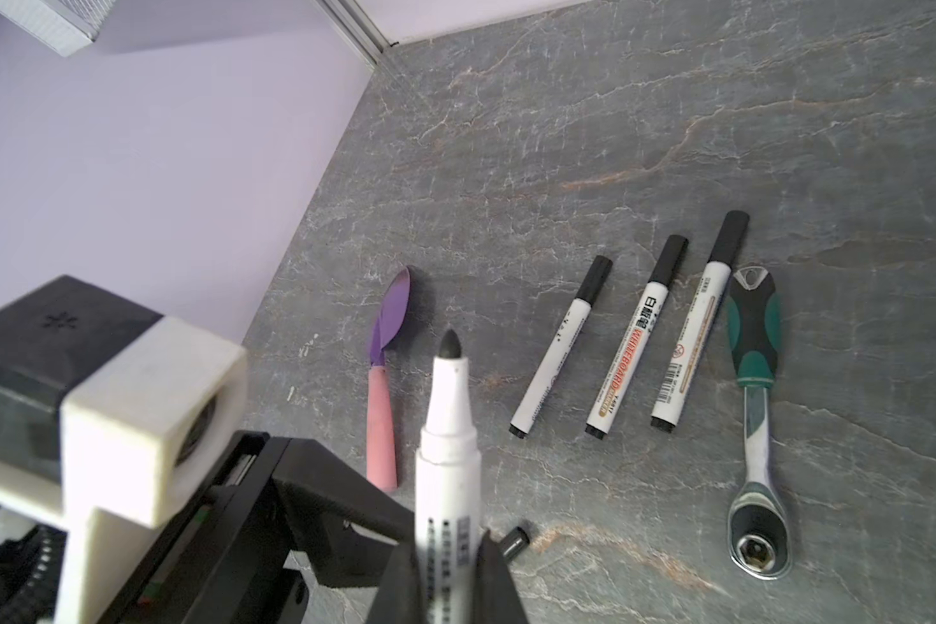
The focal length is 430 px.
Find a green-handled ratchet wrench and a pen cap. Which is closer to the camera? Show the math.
Green-handled ratchet wrench: pixel (761, 545), depth ≈ 19.8 cm
Pen cap: pixel (595, 279), depth ≈ 31.3 cm
Depths: 19.8 < 31.3
Answer: green-handled ratchet wrench
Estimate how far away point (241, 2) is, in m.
0.541
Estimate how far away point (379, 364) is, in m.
0.395
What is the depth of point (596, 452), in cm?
28.0
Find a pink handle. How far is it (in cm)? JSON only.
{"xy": [382, 468], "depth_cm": 35.8}
